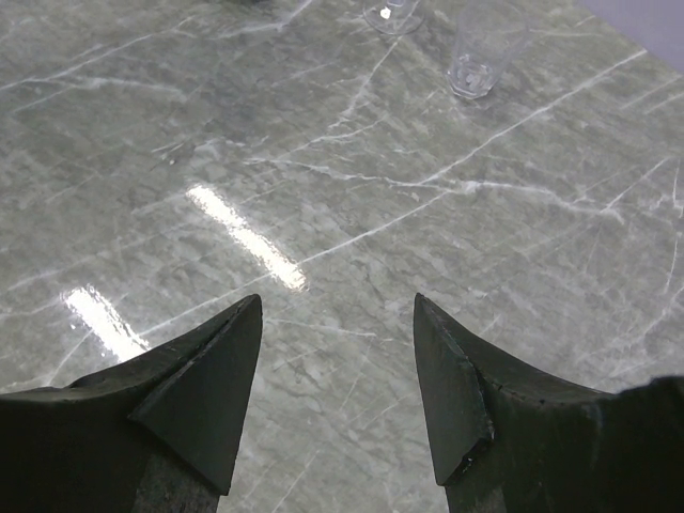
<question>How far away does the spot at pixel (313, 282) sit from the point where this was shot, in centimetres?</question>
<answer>36.7 centimetres</answer>
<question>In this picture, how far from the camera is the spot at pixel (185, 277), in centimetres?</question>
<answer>36.3 centimetres</answer>
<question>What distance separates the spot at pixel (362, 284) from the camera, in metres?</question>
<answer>0.369 metres</answer>
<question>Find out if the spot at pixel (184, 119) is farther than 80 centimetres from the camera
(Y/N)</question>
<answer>N</answer>
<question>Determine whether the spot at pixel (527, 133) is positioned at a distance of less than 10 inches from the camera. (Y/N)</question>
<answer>N</answer>
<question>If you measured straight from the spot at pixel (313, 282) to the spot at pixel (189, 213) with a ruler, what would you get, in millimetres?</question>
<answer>130 millimetres</answer>
